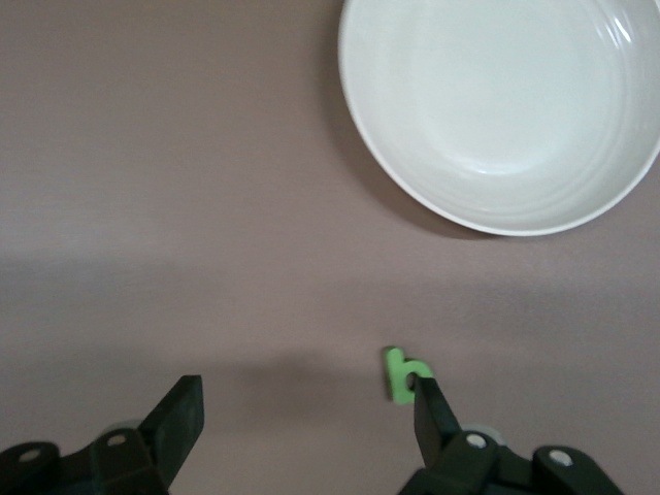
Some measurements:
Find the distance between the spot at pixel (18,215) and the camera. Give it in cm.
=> 22.0 cm
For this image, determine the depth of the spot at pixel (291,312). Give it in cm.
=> 23.2 cm
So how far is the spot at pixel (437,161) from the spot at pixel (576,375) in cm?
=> 16.0 cm
